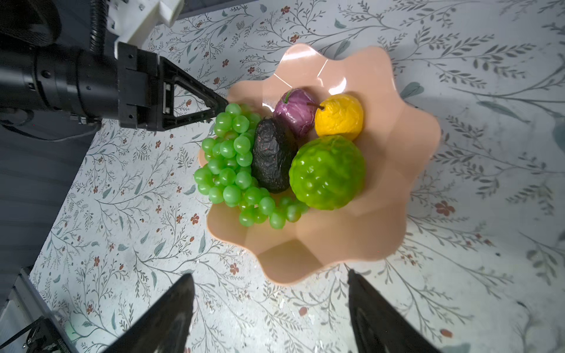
As the camera sees it, are both 'the gripper isn't right of the lime-green fruit at (326, 173)' and 'the lime-green fruit at (326, 173) isn't left of the gripper' true? Yes.
Suppose the image is mirrored top-to-bottom; is the lime-green fruit at (326, 173) then positioned lower in it than the yellow fruit at (340, 118)? No.
